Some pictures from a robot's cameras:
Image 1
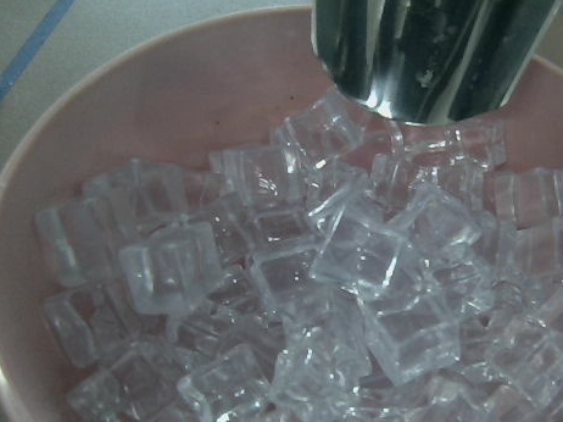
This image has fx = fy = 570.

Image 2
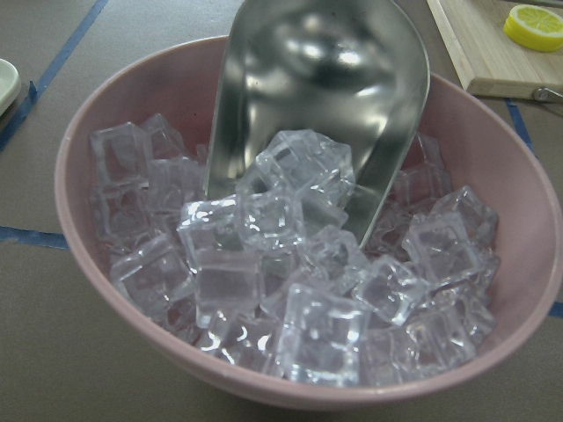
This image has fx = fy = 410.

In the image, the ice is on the left.
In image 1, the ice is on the left.
